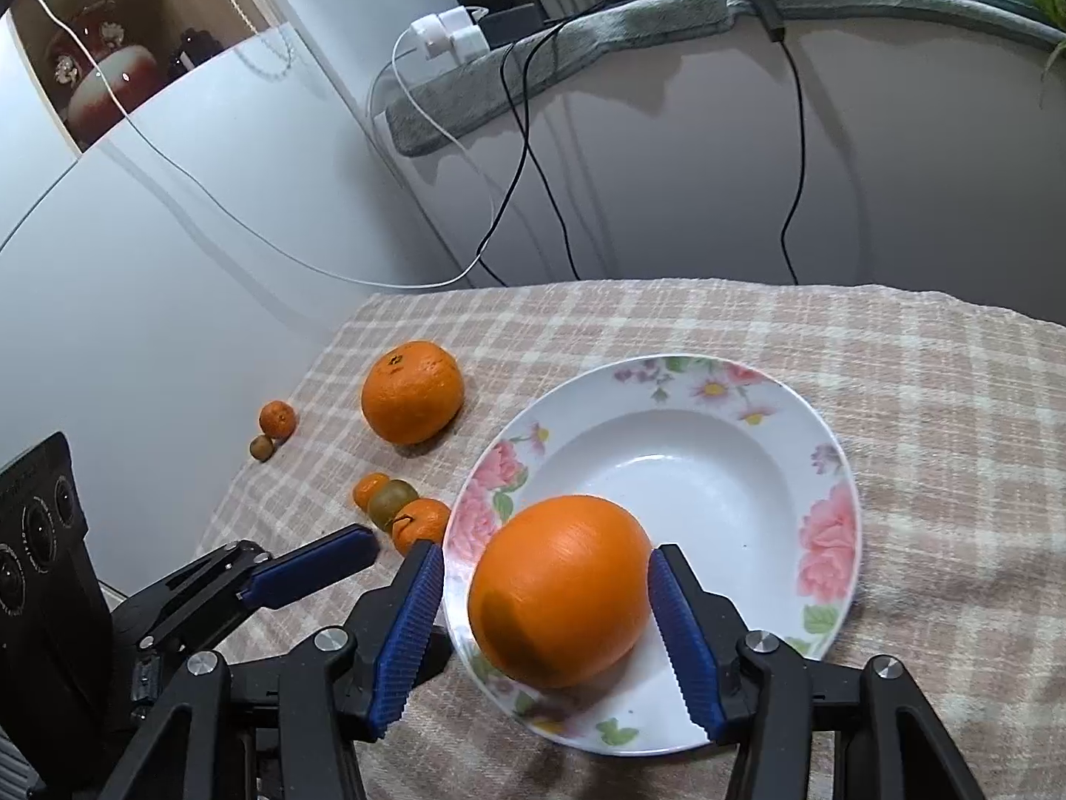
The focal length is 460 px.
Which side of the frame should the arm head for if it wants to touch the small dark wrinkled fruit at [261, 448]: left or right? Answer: left
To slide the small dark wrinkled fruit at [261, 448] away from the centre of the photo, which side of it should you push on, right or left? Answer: right
